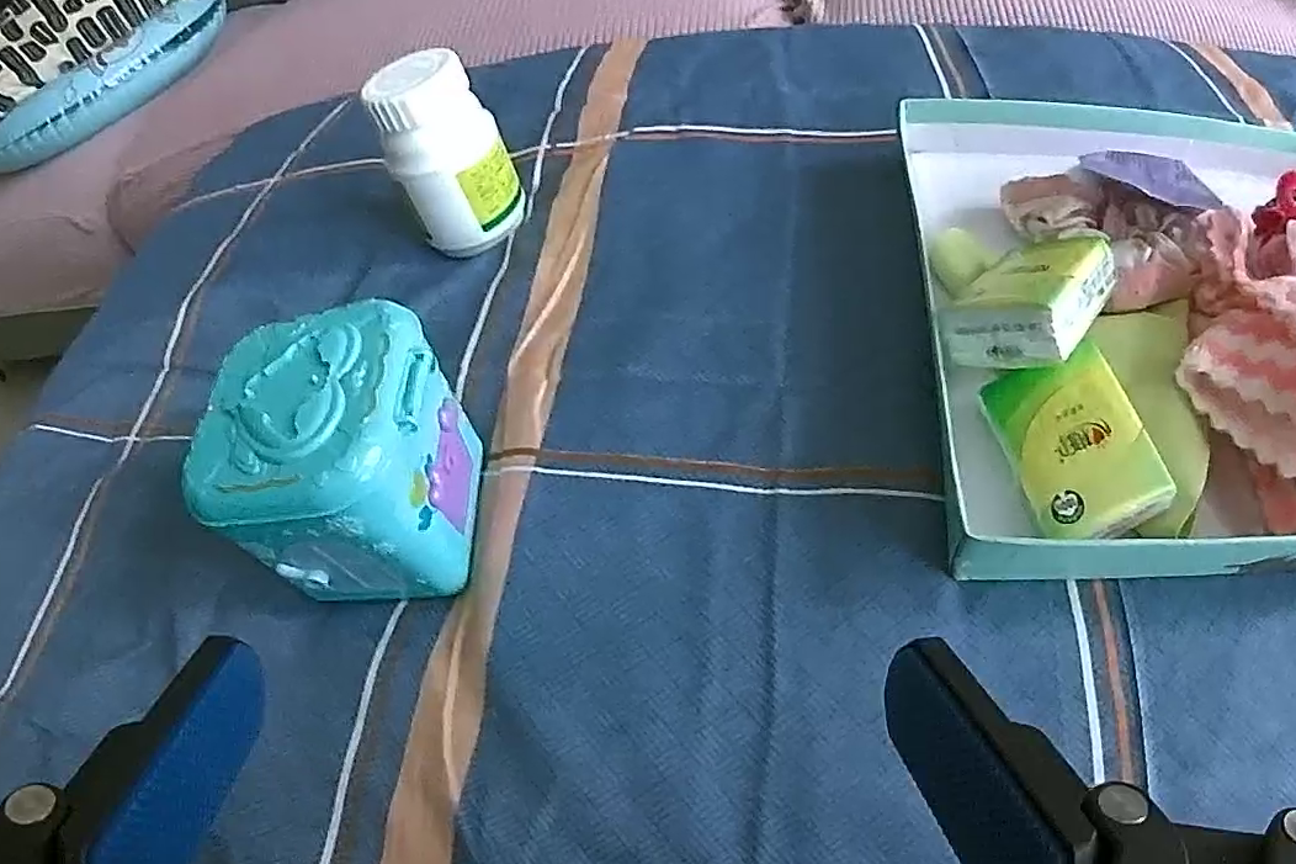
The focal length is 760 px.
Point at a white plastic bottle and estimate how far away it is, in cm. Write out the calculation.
Location: (444, 148)
Opposite edges: (394, 179), (498, 127)
Apparent span = √((498 - 394)² + (179 - 127)²) = 116 px
True span ≈ 5.6 cm
Depth = focal length · true span / apparent span = 760 · 5.6 / 116 = 36.7 cm
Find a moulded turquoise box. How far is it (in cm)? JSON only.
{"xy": [334, 452], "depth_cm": 20.6}
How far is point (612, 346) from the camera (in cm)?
31.0
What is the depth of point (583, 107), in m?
0.431
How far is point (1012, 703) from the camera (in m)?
0.182
